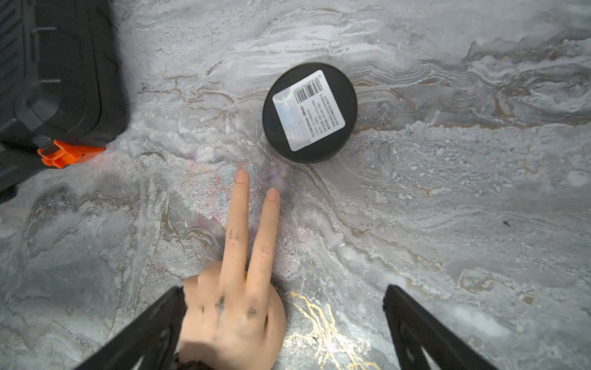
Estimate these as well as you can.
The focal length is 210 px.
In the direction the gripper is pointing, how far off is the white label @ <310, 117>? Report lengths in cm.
Approx. 12.2 centimeters.

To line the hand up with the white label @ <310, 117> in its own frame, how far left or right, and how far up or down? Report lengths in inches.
It's 0.8 inches right and 2.1 inches up.

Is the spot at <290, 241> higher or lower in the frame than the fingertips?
The spot at <290, 241> is higher in the frame.

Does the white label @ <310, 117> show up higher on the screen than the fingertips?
Yes.

